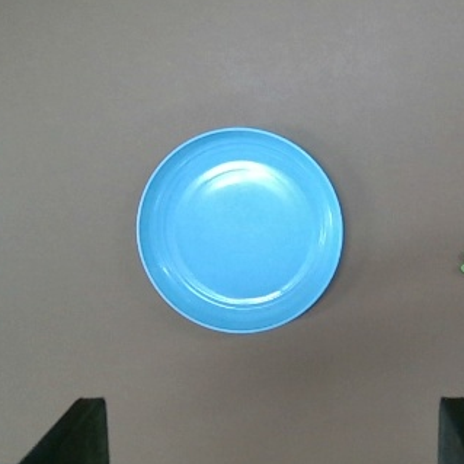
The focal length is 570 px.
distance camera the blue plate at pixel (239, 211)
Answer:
About 56 centimeters.
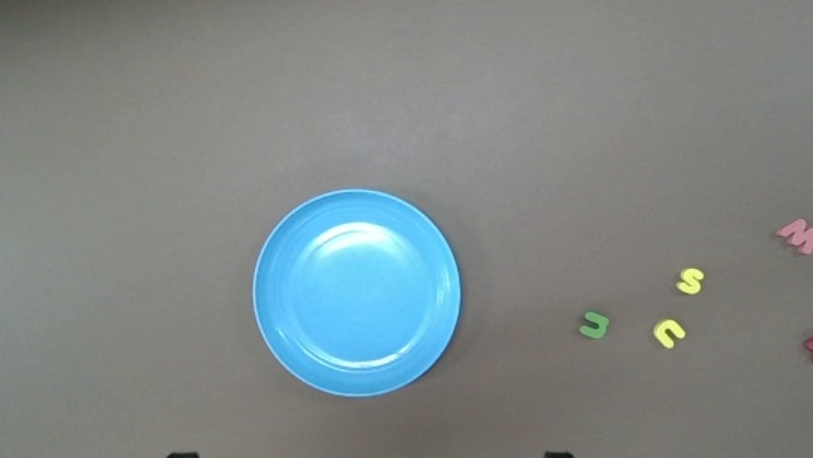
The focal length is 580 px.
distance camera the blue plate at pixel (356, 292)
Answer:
About 57 centimeters.
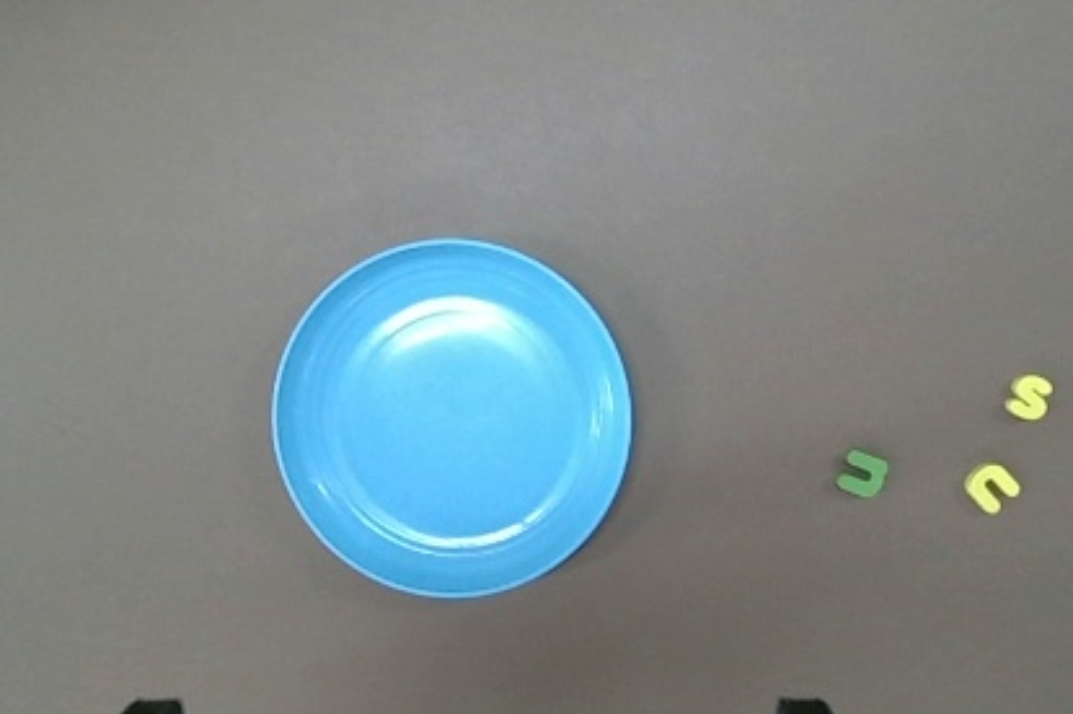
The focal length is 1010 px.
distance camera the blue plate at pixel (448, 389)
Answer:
About 57 centimeters.
